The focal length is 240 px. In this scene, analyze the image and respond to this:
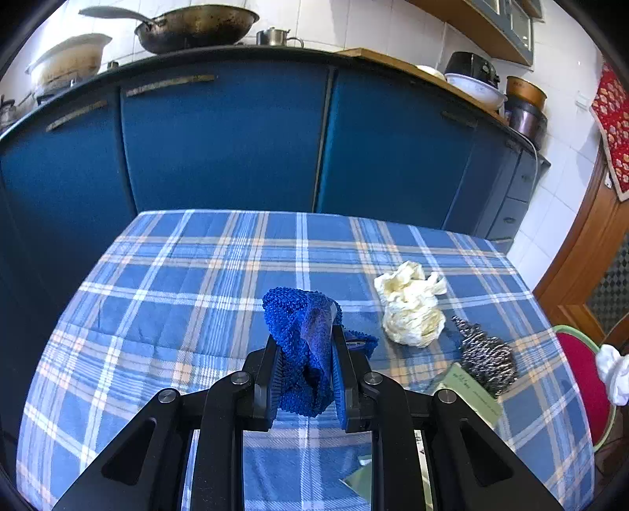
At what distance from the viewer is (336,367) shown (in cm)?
8.6

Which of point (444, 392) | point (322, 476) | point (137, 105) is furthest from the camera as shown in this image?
point (137, 105)

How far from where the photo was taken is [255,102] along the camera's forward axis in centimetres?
33.6

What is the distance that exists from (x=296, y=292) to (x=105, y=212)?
47.5 centimetres

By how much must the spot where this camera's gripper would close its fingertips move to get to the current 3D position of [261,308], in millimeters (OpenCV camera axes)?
(-38, -3, 60)

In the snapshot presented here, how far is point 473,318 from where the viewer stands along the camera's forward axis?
19.8cm

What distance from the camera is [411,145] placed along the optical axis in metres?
0.48

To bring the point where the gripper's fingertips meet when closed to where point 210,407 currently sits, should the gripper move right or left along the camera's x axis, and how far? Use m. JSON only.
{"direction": "left", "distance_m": 0.029}

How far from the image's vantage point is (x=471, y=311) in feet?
0.67

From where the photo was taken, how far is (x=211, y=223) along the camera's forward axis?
27.9 cm

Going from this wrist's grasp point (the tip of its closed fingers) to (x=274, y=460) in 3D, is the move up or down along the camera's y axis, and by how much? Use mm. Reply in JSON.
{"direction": "down", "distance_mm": 75}

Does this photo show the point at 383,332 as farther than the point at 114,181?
No

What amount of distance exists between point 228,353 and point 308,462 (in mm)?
92

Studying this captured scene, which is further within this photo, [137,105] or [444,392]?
[137,105]

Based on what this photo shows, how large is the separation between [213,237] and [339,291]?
152 millimetres

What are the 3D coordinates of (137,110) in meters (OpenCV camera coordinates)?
(-0.287, -0.266, 0.265)

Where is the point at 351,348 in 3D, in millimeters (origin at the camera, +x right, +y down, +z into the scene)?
(21, 40, 117)

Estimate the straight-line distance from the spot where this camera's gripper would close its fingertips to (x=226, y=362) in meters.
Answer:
0.07

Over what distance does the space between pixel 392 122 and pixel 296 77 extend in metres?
0.23

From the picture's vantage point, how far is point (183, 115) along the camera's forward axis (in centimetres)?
30.7

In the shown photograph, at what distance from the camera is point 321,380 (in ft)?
0.32

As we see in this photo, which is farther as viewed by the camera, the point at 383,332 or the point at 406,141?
the point at 406,141

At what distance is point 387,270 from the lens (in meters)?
0.24

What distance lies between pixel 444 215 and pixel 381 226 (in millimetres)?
518

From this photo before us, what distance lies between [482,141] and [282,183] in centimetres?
62.5

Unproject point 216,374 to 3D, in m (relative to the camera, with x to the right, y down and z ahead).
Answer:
(-0.062, 0.071, 0.143)

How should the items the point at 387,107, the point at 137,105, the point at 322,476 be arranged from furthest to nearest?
1. the point at 387,107
2. the point at 137,105
3. the point at 322,476
